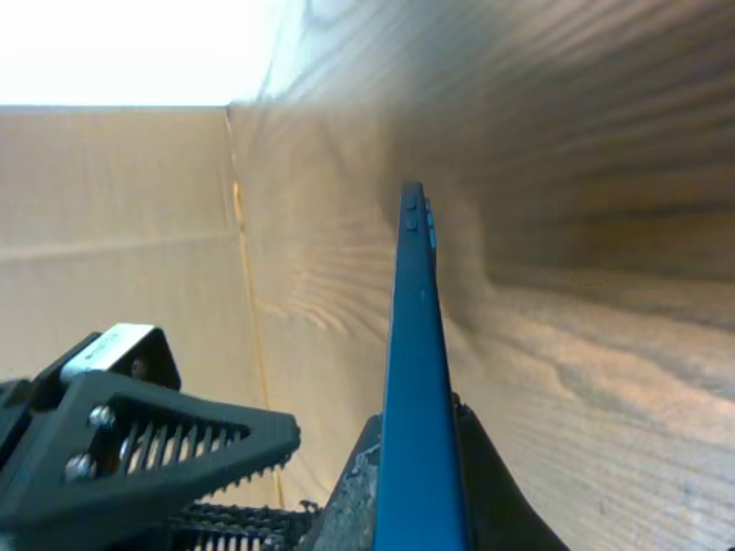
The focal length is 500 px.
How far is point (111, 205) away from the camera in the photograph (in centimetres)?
80.9

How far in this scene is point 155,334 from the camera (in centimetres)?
24.4

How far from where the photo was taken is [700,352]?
0.121m

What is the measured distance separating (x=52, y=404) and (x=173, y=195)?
708 mm

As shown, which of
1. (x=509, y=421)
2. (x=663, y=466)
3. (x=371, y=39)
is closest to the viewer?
(x=663, y=466)

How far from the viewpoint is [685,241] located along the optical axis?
4.79 inches

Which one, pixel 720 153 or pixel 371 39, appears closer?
pixel 720 153

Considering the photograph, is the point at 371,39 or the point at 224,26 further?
the point at 224,26

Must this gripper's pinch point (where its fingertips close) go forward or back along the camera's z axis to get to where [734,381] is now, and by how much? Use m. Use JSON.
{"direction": "forward", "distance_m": 0.019}

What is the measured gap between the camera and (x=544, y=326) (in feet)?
0.584

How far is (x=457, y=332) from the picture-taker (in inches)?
9.40

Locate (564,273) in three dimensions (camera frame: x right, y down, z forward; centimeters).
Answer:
(6.7, -0.1, 16.5)

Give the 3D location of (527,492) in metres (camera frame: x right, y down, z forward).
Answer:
(0.067, 0.090, 0.201)

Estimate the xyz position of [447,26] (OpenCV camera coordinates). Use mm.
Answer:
(35, -108, 212)

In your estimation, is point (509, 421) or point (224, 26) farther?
point (224, 26)

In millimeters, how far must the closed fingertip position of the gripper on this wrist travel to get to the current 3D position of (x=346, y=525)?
34

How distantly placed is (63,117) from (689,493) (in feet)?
3.008

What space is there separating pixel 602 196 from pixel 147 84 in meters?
0.796

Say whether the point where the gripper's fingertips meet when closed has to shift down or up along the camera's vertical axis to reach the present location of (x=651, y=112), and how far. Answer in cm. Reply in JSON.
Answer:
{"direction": "up", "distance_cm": 7.8}

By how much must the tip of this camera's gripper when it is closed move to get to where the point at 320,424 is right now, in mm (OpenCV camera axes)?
(-56, 126, 444)

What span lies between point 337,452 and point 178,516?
0.287 m

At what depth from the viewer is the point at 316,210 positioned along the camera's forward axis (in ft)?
1.456

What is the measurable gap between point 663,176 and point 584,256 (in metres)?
0.037

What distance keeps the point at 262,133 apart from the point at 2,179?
42.8 centimetres

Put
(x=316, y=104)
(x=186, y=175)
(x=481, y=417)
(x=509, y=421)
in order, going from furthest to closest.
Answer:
(x=186, y=175) > (x=316, y=104) > (x=481, y=417) > (x=509, y=421)

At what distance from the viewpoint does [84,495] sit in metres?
0.140

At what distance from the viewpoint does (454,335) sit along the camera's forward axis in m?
0.242
